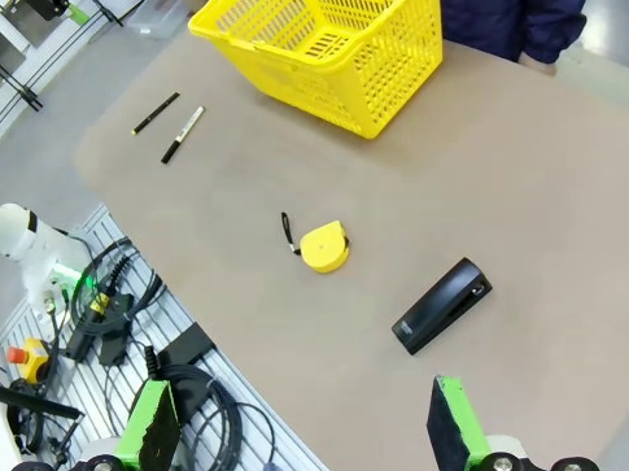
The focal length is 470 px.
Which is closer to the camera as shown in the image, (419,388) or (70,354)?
(419,388)

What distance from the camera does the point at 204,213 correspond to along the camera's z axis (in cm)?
74.4

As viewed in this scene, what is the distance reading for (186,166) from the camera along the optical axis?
82.2 centimetres

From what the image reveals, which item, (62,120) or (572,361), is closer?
(572,361)

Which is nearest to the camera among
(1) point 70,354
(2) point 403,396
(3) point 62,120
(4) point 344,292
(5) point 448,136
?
(2) point 403,396

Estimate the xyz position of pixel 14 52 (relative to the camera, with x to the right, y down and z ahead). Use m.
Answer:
(-2.593, -1.612, 3.295)

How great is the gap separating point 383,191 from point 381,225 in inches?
2.04

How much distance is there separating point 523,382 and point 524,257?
0.14 metres

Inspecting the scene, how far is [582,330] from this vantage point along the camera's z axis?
1.444 ft

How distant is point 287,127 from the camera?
0.76m

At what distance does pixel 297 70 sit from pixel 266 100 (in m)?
0.25

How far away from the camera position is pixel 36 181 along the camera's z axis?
281.2 centimetres

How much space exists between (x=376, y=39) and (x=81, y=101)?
10.564ft

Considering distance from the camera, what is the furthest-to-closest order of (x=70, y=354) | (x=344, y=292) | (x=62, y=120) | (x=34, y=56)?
(x=34, y=56)
(x=62, y=120)
(x=70, y=354)
(x=344, y=292)

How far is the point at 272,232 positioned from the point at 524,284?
1.144 ft

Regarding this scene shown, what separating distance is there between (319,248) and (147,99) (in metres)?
0.66

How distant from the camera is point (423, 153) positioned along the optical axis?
63.0 cm

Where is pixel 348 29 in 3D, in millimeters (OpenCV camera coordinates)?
(64, -380, 811)

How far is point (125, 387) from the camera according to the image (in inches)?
32.28

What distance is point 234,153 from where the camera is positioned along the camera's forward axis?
0.78 metres

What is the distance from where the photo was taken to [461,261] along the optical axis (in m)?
0.49

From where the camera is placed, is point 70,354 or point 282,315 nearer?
point 282,315

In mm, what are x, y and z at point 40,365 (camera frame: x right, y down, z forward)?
(-600, 285, 885)
